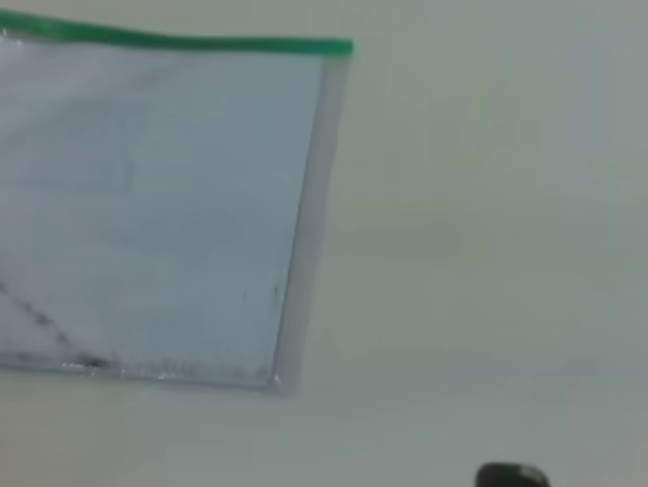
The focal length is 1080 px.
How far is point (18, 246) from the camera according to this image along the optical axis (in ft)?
1.960

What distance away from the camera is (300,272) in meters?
0.575

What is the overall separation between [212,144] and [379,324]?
153 millimetres

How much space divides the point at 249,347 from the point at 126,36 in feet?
0.777

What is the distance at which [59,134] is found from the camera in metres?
0.638

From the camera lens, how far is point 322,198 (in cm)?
60.0

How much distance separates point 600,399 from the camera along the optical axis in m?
0.523

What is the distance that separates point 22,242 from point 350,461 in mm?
223

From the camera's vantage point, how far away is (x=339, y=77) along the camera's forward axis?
0.646 metres

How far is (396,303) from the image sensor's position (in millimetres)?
560

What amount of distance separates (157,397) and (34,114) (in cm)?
20.7

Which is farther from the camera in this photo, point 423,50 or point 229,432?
point 423,50

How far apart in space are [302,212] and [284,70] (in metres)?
0.105

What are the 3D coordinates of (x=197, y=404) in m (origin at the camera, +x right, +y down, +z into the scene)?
(-0.063, 0.080, 0.539)

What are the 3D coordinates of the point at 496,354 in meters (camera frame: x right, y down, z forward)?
(0.086, 0.056, 0.540)

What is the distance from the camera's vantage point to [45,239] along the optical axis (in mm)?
599

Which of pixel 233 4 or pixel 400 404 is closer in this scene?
pixel 400 404

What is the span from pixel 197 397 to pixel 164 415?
0.061ft

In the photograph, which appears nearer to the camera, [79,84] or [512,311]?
[512,311]

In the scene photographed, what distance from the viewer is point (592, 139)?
60.6cm

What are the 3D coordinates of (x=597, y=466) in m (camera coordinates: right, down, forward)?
(0.127, 0.104, 0.505)
